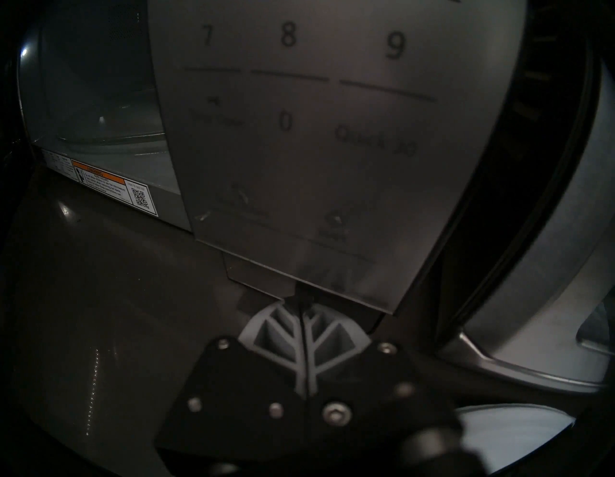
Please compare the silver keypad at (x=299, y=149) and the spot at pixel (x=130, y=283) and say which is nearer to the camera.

The silver keypad at (x=299, y=149).

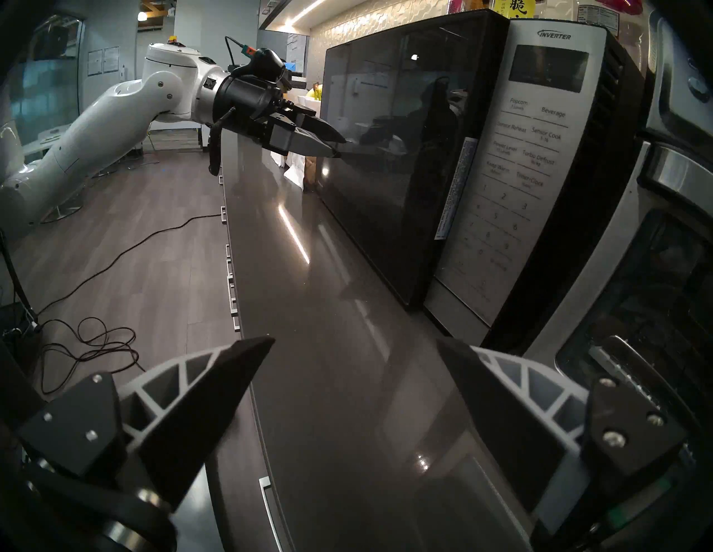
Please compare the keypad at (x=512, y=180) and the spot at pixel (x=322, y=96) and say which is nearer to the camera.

The keypad at (x=512, y=180).

